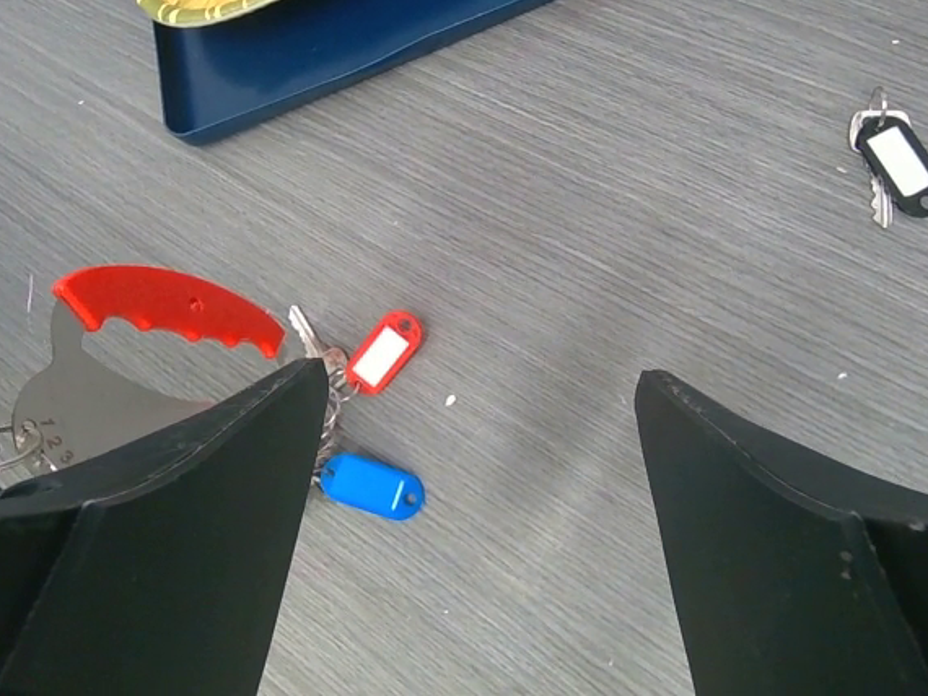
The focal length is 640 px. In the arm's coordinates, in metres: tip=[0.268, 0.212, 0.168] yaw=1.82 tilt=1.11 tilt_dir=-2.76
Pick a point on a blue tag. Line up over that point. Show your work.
Blue tag: pixel (370, 488)
Spot straight below the gripper: (570, 413)
Offset right in the image ≈ -0.090 m
Offset up in the image ≈ -0.035 m
Image right, in the arm's axes = (cos(yaw), sin(yaw)) = (cos(1.82), sin(1.82)) = (-0.247, 0.969)
Image up, in the arm's axes = (-sin(yaw), cos(yaw)) = (-0.969, -0.247)
Move = offset right * image right + offset up * image up = -0.090 * (-0.247, 0.969) + (-0.035) * (-0.969, -0.247) = (0.056, -0.079) m
Target = tip + move = (0.268, 0.212) + (0.056, -0.079) = (0.324, 0.133) m
Distance to move = sqrt(0.056^2 + (-0.079)^2) = 0.097 m
Lined up before moving (within 0.02 m)? 0.097 >= 0.02, so no
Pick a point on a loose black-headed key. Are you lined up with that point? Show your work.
Loose black-headed key: pixel (899, 165)
Spot straight below the gripper: (570, 413)
Offset right in the image ≈ 0.144 m
Offset up in the image ≈ 0.101 m
Image right, in the arm's axes = (cos(yaw), sin(yaw)) = (cos(1.82), sin(1.82)) = (-0.247, 0.969)
Image up, in the arm's axes = (-sin(yaw), cos(yaw)) = (-0.969, -0.247)
Move = offset right * image right + offset up * image up = 0.144 * (-0.247, 0.969) + 0.101 * (-0.969, -0.247) = (-0.133, 0.115) m
Target = tip + move = (0.268, 0.212) + (-0.133, 0.115) = (0.135, 0.327) m
Distance to move = sqrt((-0.133)^2 + 0.115^2) = 0.176 m
Lined up (within 0.02 m)? 0.176 >= 0.02, so no
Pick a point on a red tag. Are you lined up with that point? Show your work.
Red tag: pixel (381, 352)
Spot straight below the gripper: (570, 413)
Offset right in the image ≈ -0.088 m
Offset up in the image ≈ 0.029 m
Image right, in the arm's axes = (cos(yaw), sin(yaw)) = (cos(1.82), sin(1.82)) = (-0.247, 0.969)
Image up, in the arm's axes = (-sin(yaw), cos(yaw)) = (-0.969, -0.247)
Move = offset right * image right + offset up * image up = -0.088 * (-0.247, 0.969) + 0.029 * (-0.969, -0.247) = (-0.006, -0.092) m
Target = tip + move = (0.268, 0.212) + (-0.006, -0.092) = (0.262, 0.120) m
Distance to move = sqrt((-0.006)^2 + (-0.092)^2) = 0.092 m
Lined up (within 0.02 m)? 0.092 >= 0.02, so no
